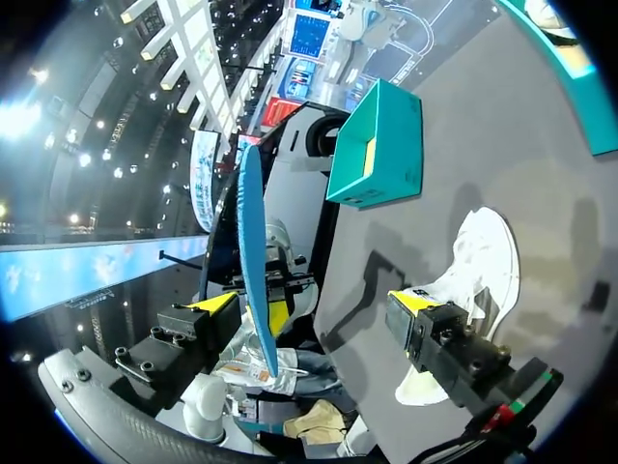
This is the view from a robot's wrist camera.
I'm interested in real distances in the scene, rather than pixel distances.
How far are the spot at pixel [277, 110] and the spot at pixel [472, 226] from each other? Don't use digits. seven hundred fifty-four centimetres
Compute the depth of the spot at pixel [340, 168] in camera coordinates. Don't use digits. seventy-six centimetres
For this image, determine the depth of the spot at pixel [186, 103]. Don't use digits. four hundred ninety-nine centimetres
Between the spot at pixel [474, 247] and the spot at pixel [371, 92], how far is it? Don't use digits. fifty centimetres
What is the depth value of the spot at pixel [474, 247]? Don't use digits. twenty centimetres
